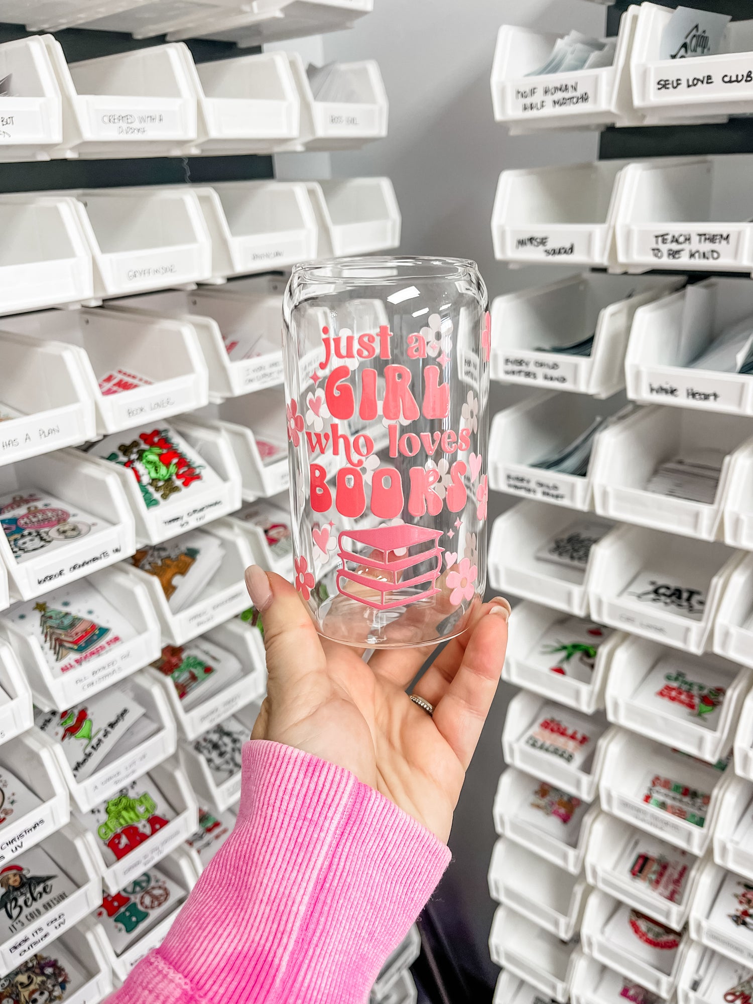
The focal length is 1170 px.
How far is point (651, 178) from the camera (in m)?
0.52
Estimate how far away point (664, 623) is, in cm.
55.7
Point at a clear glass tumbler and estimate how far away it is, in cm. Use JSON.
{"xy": [388, 445], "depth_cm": 39.1}
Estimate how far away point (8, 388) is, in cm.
53.2
